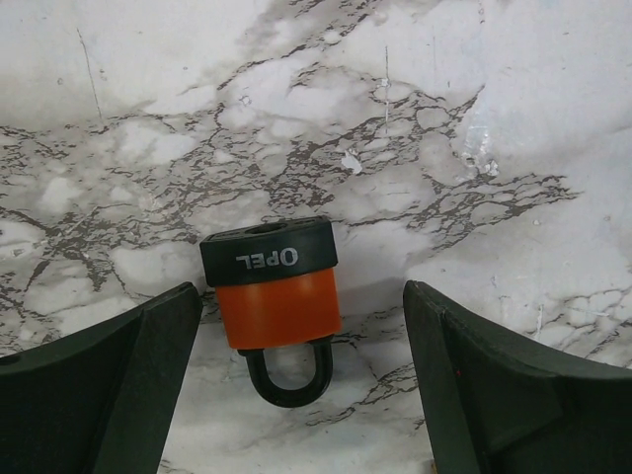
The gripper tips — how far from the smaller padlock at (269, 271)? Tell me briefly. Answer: 2.4 cm away.
